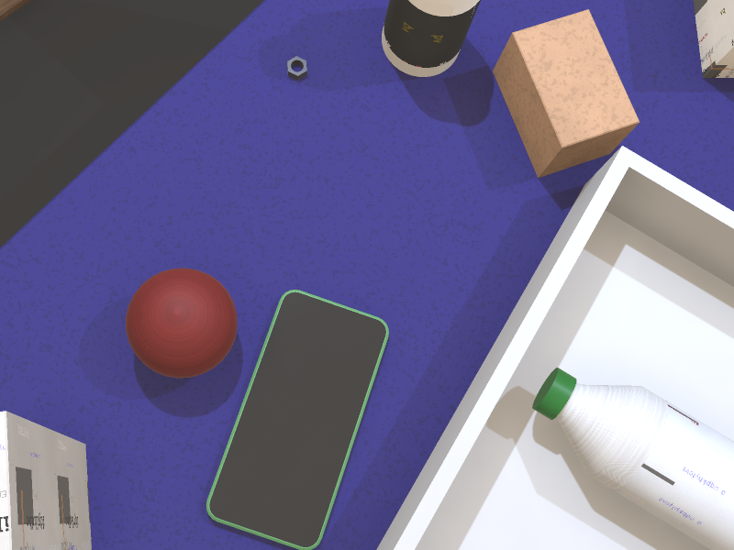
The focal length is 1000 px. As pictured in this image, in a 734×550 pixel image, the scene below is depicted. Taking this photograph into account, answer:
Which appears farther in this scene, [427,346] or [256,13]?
[256,13]

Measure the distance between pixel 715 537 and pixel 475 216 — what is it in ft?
0.822

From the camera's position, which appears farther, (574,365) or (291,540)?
(574,365)

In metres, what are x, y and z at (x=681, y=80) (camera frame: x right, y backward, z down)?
(0.225, -0.718, -0.140)

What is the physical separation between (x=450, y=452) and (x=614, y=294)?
18.2 centimetres

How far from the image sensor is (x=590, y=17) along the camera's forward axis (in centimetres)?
65.6

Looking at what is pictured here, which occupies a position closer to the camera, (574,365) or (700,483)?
(700,483)

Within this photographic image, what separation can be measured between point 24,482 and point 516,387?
322 mm

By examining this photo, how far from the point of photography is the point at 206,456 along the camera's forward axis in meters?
0.624

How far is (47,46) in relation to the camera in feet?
4.941

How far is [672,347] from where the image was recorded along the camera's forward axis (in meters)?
0.667

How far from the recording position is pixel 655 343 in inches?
26.24

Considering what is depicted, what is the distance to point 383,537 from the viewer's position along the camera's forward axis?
0.620m

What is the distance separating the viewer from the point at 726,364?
668mm

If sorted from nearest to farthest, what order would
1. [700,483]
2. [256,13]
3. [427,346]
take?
1. [700,483]
2. [427,346]
3. [256,13]

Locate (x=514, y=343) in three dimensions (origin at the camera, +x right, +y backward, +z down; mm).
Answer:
(86, -583, 40)

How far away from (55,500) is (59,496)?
1.0 cm

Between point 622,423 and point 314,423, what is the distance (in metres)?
0.187

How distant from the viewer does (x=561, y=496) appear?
63.6 cm

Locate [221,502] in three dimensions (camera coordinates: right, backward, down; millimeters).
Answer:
(-88, -610, 139)

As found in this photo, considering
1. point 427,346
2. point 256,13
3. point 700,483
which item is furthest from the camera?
point 256,13

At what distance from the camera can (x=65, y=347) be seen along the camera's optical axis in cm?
63.1

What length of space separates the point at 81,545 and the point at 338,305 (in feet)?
0.692
